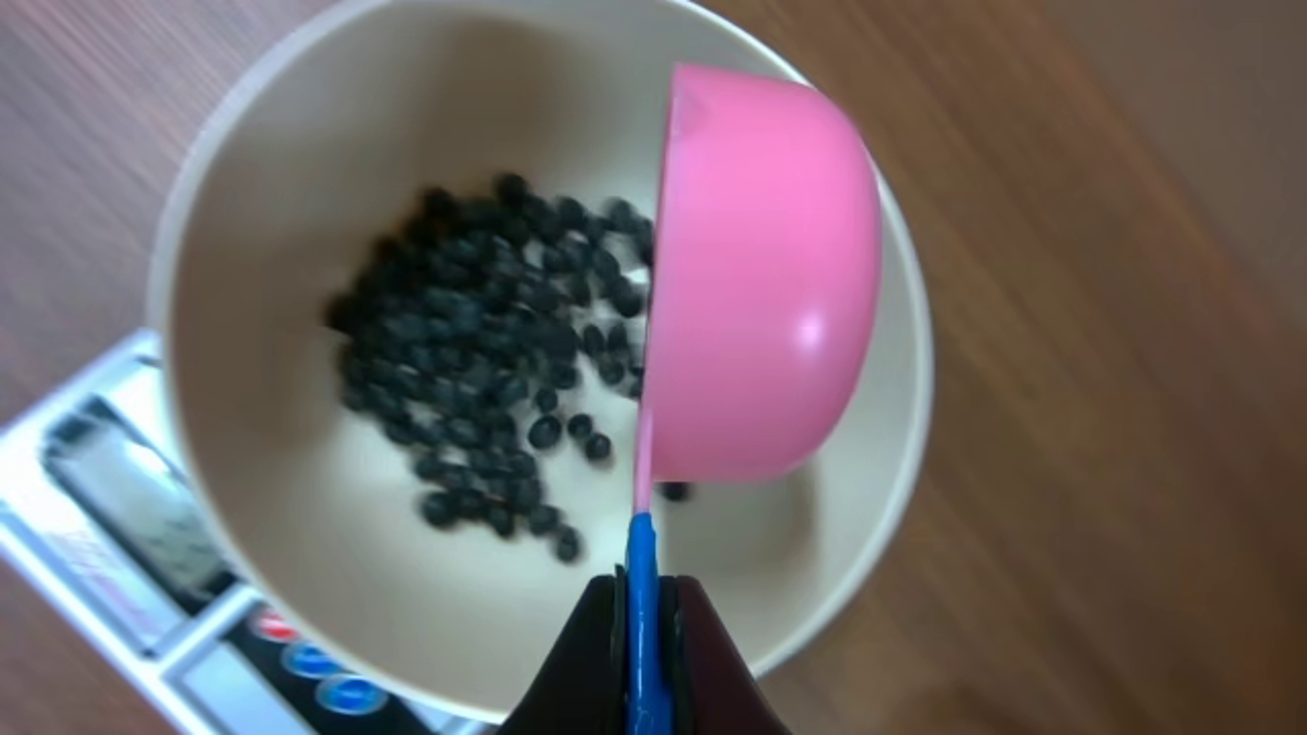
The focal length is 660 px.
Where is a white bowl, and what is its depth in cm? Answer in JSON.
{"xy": [411, 94], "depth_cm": 16.3}
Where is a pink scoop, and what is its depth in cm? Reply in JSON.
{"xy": [768, 205], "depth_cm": 9.1}
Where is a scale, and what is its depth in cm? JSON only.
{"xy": [107, 542], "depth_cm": 18.2}
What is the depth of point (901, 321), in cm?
16.7
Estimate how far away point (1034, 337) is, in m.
0.307
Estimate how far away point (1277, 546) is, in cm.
32.8
